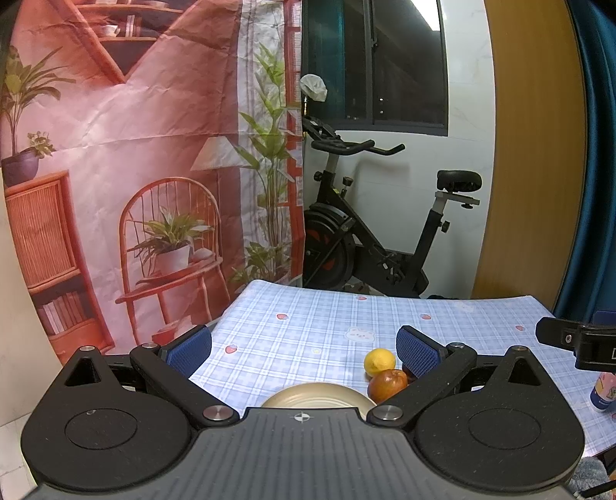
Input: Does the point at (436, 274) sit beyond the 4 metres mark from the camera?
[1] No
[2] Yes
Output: [1]
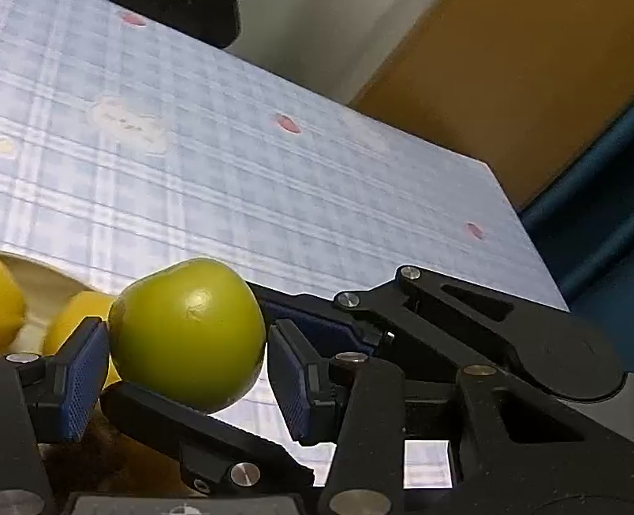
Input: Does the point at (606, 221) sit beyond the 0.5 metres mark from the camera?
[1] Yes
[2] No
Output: [1]
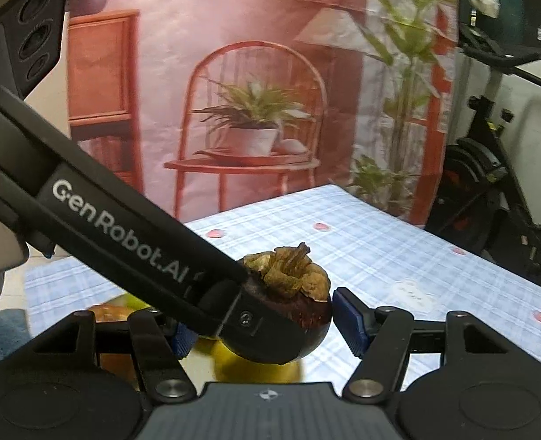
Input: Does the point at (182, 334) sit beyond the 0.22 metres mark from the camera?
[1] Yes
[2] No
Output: [2]
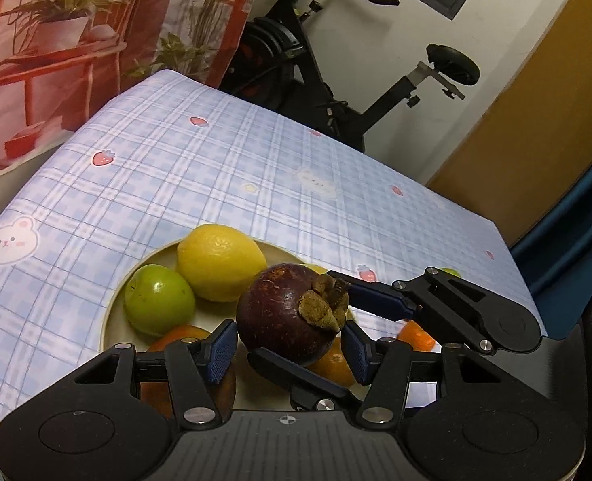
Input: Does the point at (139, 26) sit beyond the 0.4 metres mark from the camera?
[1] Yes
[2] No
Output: [1]
